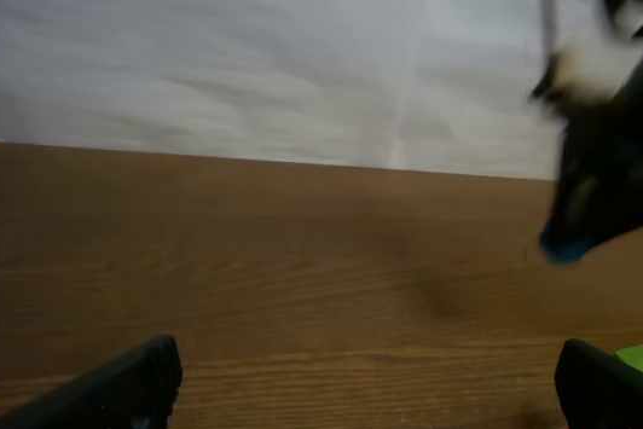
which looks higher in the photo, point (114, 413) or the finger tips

The finger tips are higher in the photo.

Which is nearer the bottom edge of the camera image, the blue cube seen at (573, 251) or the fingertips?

The fingertips are closer to the bottom edge than the blue cube seen at (573, 251).

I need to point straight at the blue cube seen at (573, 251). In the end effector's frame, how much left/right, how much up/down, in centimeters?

Shift 14.1 centimeters to the right and 7.4 centimeters down.

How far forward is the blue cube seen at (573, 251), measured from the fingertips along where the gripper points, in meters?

Close to 0.181 meters.

